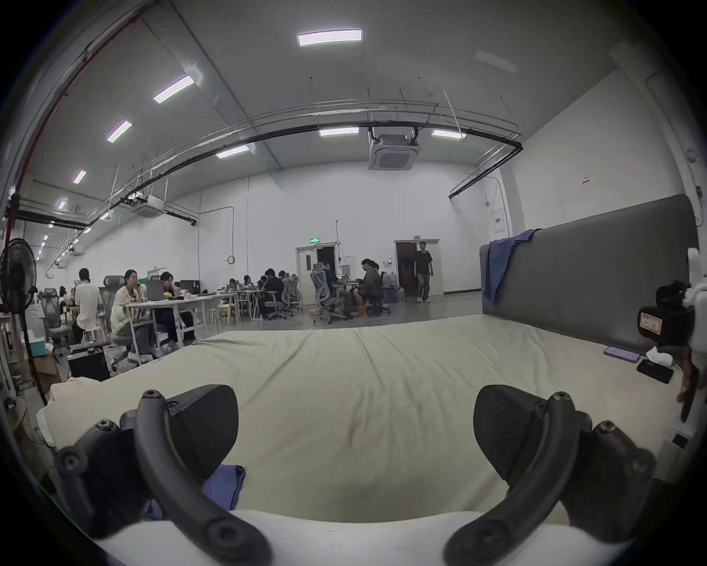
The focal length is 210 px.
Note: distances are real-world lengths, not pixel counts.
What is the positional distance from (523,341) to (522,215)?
26.780 feet

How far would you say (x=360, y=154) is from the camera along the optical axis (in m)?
6.78

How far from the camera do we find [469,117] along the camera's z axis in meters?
3.94

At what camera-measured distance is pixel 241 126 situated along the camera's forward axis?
393.8 centimetres

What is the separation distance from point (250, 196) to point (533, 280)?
877.9 cm

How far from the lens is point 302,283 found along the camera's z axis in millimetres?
7307

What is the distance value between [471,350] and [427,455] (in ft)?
1.91

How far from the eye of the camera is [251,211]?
719.4 centimetres

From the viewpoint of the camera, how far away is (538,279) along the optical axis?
797mm

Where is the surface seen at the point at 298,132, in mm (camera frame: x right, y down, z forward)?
(-1092, -2972, 3355)

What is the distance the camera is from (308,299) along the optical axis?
7325 millimetres

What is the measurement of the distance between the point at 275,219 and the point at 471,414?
801.6 cm

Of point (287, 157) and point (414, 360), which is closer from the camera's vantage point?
point (414, 360)

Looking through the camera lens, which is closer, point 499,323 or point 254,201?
point 499,323

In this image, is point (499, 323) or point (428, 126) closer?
point (499, 323)

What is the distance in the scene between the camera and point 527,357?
563 millimetres

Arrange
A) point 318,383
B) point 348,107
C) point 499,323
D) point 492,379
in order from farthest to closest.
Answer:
point 348,107 → point 499,323 → point 318,383 → point 492,379

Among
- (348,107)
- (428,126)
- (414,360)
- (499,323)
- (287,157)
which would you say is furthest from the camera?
(287,157)

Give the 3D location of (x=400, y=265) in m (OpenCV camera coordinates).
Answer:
(1.662, -0.661, 7.351)

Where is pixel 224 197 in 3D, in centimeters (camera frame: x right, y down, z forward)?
(-537.4, -356.0, 715.7)

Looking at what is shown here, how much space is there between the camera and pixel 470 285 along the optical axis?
24.155ft

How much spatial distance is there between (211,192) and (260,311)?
639.8cm

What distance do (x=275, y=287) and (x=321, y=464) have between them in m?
4.89
